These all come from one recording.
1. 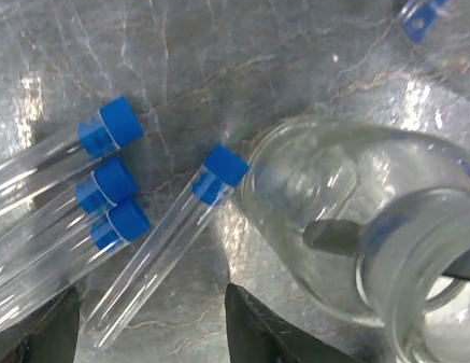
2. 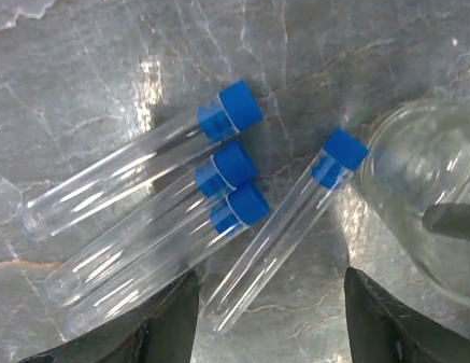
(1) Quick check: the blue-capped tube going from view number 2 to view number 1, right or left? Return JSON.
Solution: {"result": "left"}
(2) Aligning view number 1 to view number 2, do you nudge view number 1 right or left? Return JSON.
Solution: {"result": "right"}
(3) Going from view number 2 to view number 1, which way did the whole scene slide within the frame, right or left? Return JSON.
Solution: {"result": "left"}
